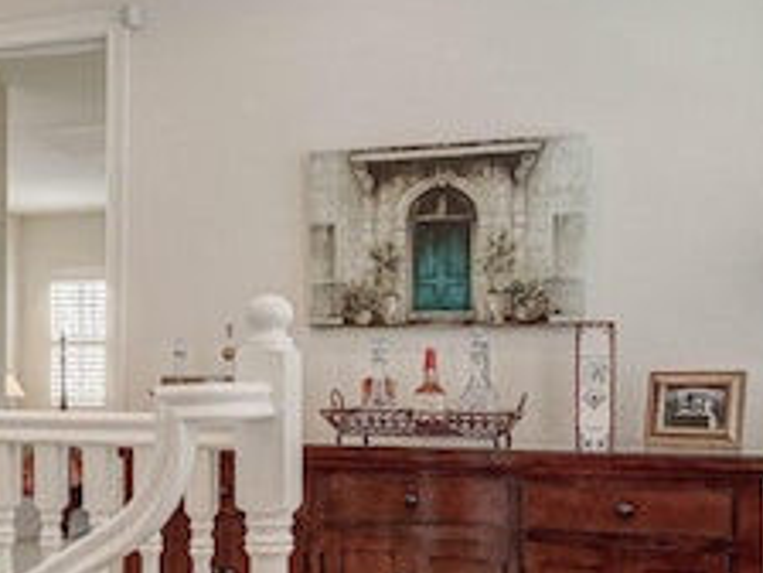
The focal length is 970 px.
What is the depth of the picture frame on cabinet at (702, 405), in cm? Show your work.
Edges: (646, 410), (744, 410)
Real size: about 27.7 cm
Size in the image = 744 - 646 = 98 px
Depth = focal length * real size / size in the image = 970 * 27.7 / 98 = 274.2 cm
